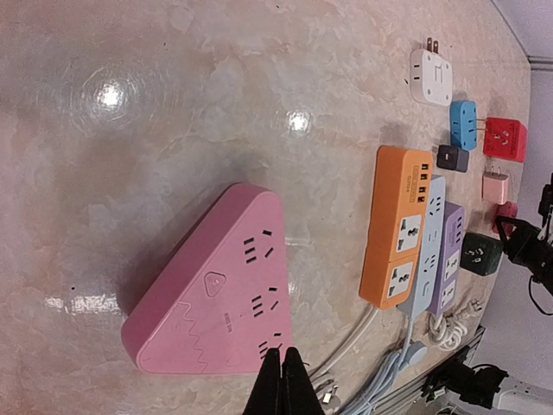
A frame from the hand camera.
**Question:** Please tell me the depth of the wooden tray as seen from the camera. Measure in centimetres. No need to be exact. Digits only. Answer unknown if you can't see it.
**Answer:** unknown

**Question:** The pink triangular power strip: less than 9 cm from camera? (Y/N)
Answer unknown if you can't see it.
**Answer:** N.

